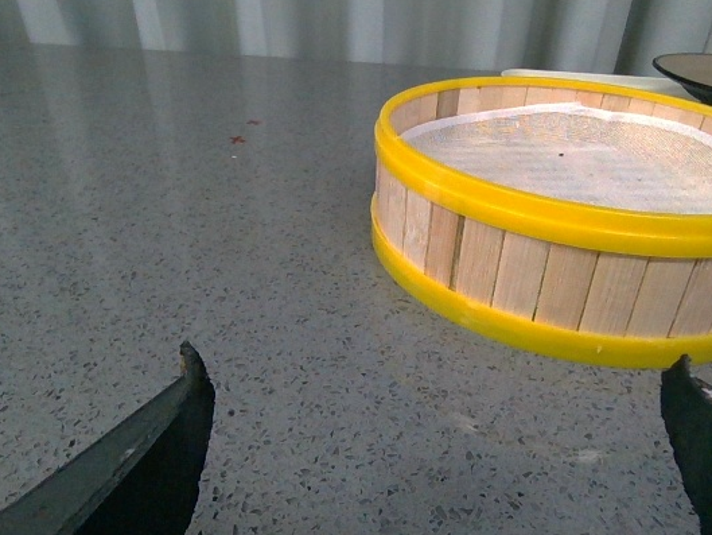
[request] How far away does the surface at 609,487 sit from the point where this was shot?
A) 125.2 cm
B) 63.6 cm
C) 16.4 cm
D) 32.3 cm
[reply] C) 16.4 cm
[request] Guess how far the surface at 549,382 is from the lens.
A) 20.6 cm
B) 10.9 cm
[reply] A) 20.6 cm
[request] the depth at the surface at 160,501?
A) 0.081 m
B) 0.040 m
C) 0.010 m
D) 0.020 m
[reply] A) 0.081 m
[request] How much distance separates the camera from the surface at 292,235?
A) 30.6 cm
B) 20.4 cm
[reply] A) 30.6 cm
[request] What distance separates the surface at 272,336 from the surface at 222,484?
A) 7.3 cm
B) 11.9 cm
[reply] A) 7.3 cm
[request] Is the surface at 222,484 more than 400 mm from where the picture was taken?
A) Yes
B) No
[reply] B) No
